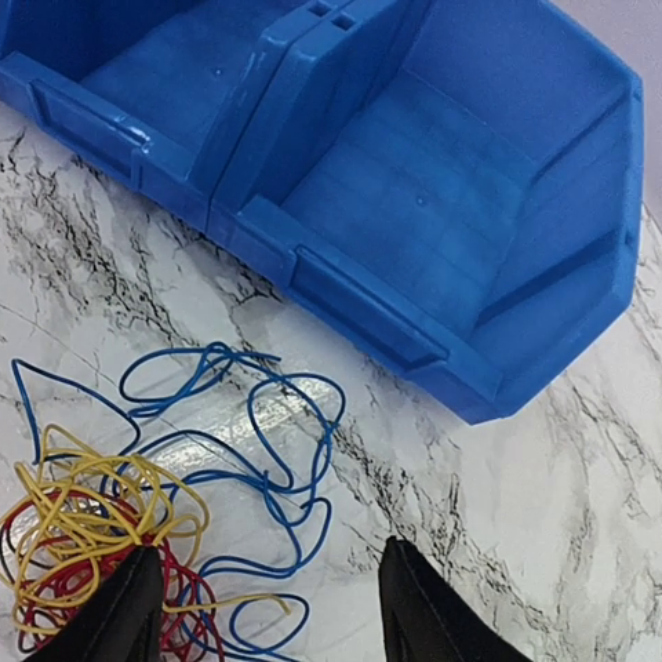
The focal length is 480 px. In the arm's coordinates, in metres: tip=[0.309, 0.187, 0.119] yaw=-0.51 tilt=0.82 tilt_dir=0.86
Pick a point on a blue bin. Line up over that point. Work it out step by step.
Blue bin: at (422, 164)
Where the gripper would land: (221, 530)
Offset right in the picture ≈ 0.121 m
Offset up in the picture ≈ 0.208 m
Picture right, in the arm's axes = (cos(yaw), sin(yaw)) = (cos(-0.51), sin(-0.51)) = (0.873, -0.488)
Picture up, in the arm's axes = (-sin(yaw), cos(yaw)) = (0.488, 0.873)
Move = offset right × picture right + offset up × picture up = 0.121 × (0.873, -0.488) + 0.208 × (0.488, 0.873) = (0.207, 0.123) m
Goal = tip + move = (0.309, 0.187) + (0.207, 0.123) = (0.516, 0.310) m
Distance to move = √(0.207² + 0.123²) = 0.241 m
Lined up to begin with (within 0.02 m)? 0.241 ≥ 0.02, so no
